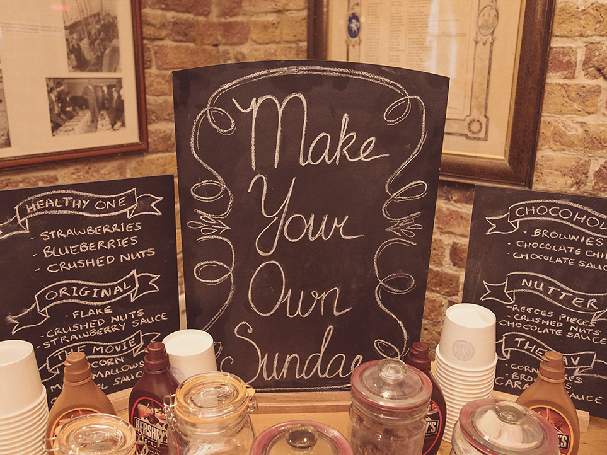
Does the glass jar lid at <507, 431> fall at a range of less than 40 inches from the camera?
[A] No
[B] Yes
[B]
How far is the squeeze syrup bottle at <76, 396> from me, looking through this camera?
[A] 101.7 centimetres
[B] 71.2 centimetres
[B]
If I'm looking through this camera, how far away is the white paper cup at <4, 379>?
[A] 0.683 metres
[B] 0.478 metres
[A]
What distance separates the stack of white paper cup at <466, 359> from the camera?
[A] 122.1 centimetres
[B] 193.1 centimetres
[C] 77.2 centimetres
[C]
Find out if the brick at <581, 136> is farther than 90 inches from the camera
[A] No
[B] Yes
[A]
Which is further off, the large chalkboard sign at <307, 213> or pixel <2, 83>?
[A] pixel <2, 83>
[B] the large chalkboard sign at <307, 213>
[A]
